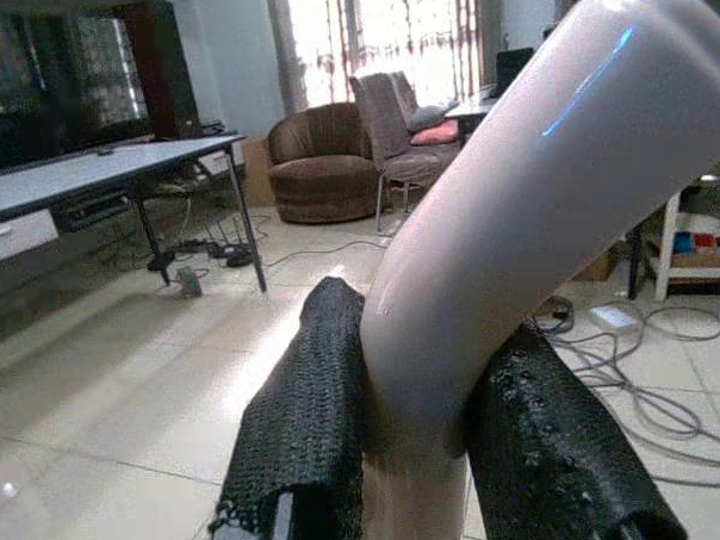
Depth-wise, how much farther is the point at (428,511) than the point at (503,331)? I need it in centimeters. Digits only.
2.3
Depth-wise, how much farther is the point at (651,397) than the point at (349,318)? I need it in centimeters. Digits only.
105.0
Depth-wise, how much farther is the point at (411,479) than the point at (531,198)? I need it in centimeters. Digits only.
2.2
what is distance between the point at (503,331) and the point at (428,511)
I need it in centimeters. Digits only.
4.3
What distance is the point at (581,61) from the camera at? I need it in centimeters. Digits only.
6.1
